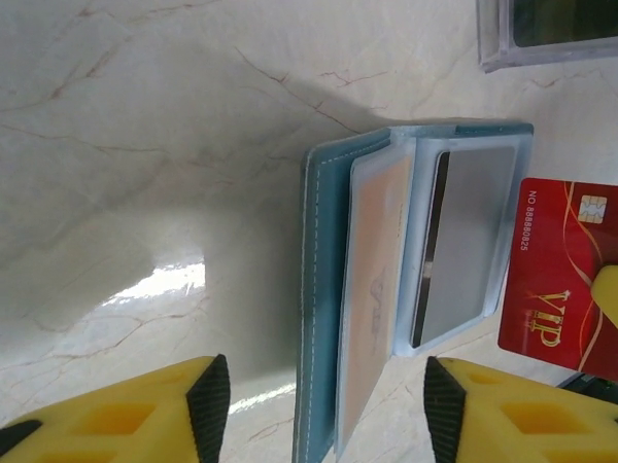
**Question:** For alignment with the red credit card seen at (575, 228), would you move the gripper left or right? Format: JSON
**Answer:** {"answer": "right"}

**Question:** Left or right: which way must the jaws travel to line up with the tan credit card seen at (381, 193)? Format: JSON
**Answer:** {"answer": "right"}

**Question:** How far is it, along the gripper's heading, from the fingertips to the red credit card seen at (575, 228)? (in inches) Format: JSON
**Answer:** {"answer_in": 3.1}

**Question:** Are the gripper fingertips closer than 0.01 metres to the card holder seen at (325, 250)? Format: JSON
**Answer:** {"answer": false}

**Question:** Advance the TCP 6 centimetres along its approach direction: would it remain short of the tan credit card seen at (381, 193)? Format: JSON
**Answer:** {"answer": false}

